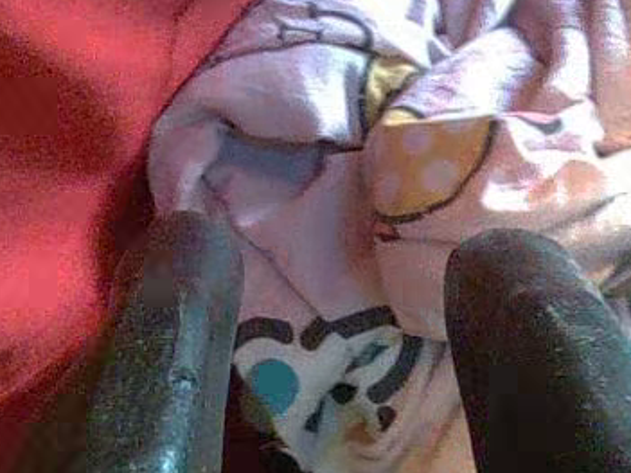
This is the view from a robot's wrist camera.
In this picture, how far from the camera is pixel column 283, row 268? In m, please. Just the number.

0.322

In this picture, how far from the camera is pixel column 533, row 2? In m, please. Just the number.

0.381

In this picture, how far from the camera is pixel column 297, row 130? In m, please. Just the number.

0.323

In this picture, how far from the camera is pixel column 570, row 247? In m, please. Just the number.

0.249

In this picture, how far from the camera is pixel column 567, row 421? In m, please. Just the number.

0.066

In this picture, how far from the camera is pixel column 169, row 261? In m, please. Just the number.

0.083

